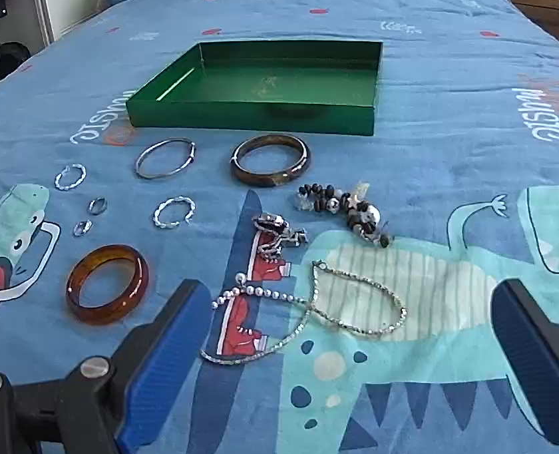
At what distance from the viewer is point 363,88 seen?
0.500m

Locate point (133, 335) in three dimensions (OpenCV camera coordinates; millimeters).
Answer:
(-35, 26, 91)

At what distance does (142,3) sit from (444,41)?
1.081 metres

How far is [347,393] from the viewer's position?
0.746ft

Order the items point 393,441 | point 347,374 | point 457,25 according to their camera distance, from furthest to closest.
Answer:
1. point 457,25
2. point 347,374
3. point 393,441

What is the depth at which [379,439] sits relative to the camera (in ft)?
0.673

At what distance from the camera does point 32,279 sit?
0.328m

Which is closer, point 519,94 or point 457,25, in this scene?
point 519,94

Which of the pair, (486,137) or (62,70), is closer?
(486,137)

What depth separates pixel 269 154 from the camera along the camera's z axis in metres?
0.402

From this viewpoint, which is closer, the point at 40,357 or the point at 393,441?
the point at 393,441

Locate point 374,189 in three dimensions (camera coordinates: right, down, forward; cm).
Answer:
(8.3, -3.2, 34.8)

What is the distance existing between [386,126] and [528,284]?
0.237m

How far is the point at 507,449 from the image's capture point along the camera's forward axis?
7.10 inches

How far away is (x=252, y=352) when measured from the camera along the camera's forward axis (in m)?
0.255

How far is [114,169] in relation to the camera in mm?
426

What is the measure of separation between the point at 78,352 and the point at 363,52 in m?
0.526

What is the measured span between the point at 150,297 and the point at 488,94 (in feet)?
1.499

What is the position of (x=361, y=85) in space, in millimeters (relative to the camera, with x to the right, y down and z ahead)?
(104, -185, 504)

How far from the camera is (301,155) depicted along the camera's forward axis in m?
0.392

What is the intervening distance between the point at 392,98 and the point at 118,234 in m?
0.352

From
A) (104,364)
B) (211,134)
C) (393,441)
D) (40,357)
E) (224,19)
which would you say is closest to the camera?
(104,364)

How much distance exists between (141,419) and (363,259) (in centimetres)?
24.0
